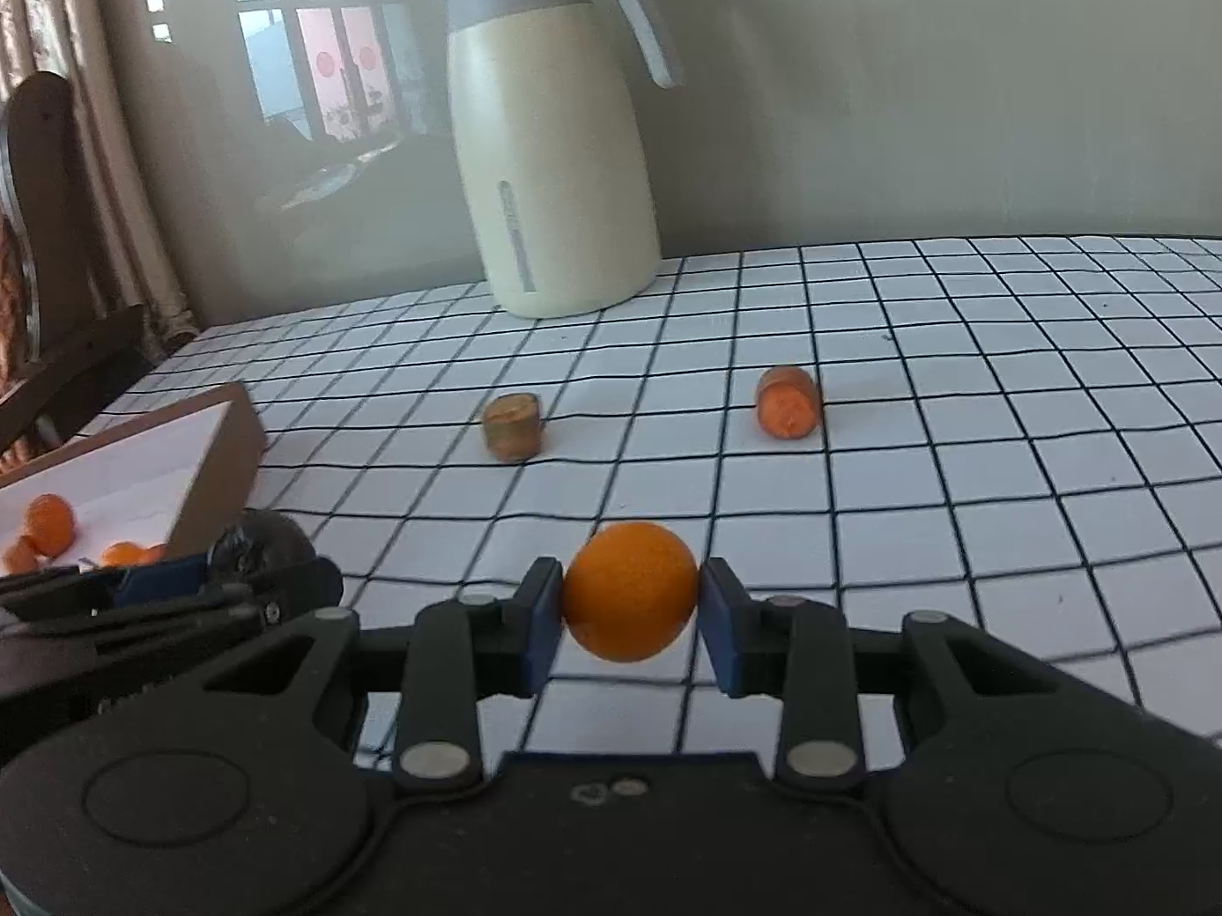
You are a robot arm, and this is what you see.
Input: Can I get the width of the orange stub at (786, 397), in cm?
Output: My estimate is 3 centimetres.
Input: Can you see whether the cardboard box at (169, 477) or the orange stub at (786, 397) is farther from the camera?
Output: Farther: the cardboard box
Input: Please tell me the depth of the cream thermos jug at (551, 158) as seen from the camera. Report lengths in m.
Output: It's about 0.40 metres away.
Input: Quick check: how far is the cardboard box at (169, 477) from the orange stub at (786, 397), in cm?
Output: Looks like 38 centimetres.
